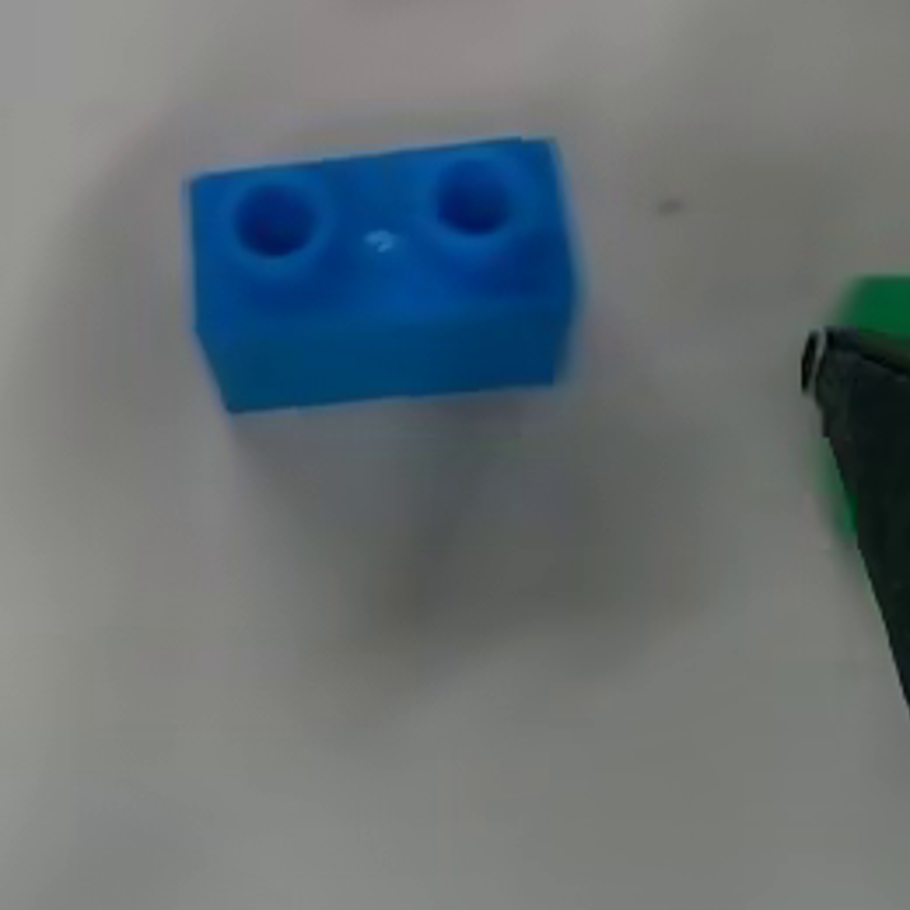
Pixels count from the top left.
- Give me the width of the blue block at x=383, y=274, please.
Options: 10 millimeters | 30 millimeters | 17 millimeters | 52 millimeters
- 30 millimeters
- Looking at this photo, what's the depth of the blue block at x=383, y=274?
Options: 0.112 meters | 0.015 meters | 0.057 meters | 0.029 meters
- 0.112 meters
